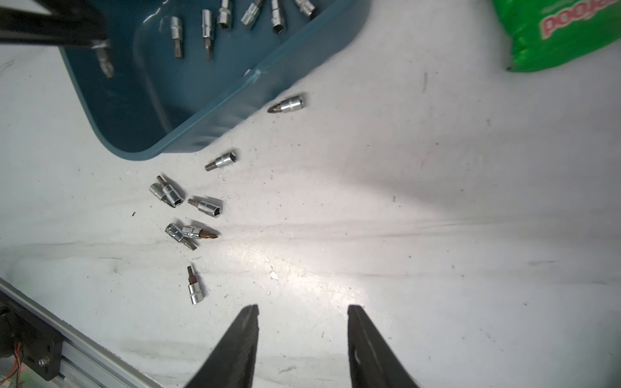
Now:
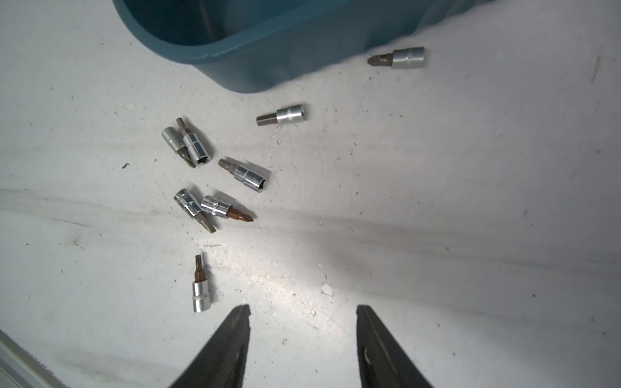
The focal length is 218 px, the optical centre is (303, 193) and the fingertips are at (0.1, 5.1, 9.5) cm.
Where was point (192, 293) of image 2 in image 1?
[189, 292]
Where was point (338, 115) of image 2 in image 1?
[258, 153]
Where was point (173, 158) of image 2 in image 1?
[161, 203]
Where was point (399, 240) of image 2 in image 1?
[314, 233]
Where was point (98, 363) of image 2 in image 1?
[145, 347]
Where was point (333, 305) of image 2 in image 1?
[280, 285]
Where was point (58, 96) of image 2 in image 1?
[83, 174]
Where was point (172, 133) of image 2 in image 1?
[156, 187]
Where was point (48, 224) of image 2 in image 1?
[97, 261]
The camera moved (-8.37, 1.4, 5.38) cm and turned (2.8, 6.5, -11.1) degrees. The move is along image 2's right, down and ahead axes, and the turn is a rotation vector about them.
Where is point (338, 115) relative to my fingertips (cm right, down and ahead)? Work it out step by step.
Same point in image 1: (258, 153)
Lens distortion: small
With the camera's turn undone = (258, 153) rotated by (-2.8, -6.5, 11.1) degrees = (240, 152)
Shift in x = 240 − 338 = -98 px
Pixels from centre = 240 − 303 = -63 px
Depth = (focal length × move right − pixels from centre × move ahead) ÷ shift = (218 × (-8.37) − (-63) × 5.38) ÷ (-98) = (-1824.66 − (-338.94)) ÷ (-98) = -1485.72 ÷ (-98) = 15.2 cm
Right of the camera ≈ 2.4 cm
Down from the camera ≈ -5.0 cm
From the fingertips = (right, down, depth) − fingertips = (2.4, -5.0, 15.2) − (0.1, 5.1, 9.5) = (2.3, -10.1, 5.7) cm
Between the fingers? no
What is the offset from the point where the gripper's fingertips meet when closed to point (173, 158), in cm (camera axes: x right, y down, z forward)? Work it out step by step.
Same point in image 1: (161, 203)
Lens distortion: small
With the camera's turn undone = (161, 203) rotated by (-2.8, -6.5, 11.1) degrees = (123, 182)
Shift in x = 123 − 173 = -50 px
Pixels from centre = 123 − 303 = -180 px
Depth = (focal length × move right − pixels from centre × move ahead) ÷ shift = (218 × (-8.37) − (-180) × 5.38) ÷ (-50) = (-1824.66 − (-968.4)) ÷ (-50) = -856.26 ÷ (-50) = 17.1 cm
Right of the camera = (x − centre x) × depth ÷ focal length = (173 − 303) × 17.1 ÷ 218 = -10.2 cm
Down from the camera = (y − centre y) × depth ÷ focal length = (158 − 193) × 17.1 ÷ 218 = -2.7 cm
From the fingertips = (right, down, depth) − fingertips = (-10.2, -2.7, 17.1) − (0.1, 5.1, 9.5) = (-10.3, -7.8, 7.6) cm
Between the fingers? no
